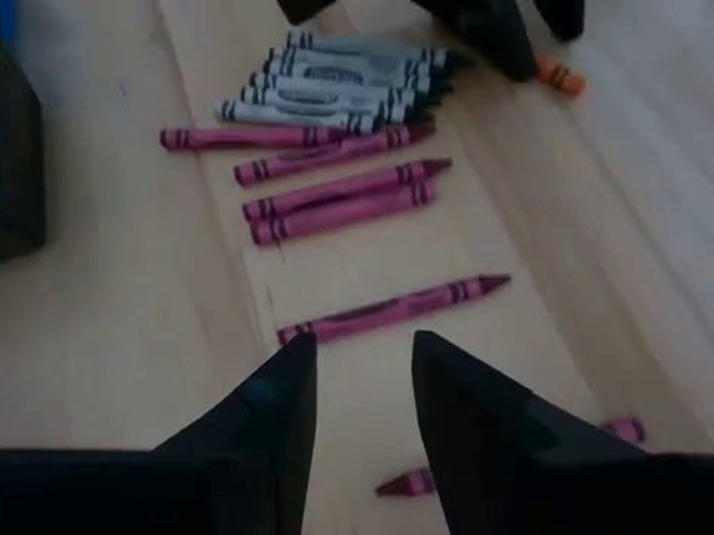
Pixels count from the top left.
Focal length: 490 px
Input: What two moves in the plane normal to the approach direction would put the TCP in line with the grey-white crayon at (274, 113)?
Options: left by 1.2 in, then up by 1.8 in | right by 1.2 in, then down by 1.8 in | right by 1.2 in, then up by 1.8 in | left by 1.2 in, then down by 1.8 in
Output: left by 1.2 in, then up by 1.8 in
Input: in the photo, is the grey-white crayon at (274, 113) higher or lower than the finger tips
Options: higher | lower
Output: higher
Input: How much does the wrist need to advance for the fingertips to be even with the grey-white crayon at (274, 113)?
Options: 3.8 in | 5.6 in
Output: 5.6 in
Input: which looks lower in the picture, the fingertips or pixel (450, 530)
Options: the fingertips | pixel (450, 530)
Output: pixel (450, 530)
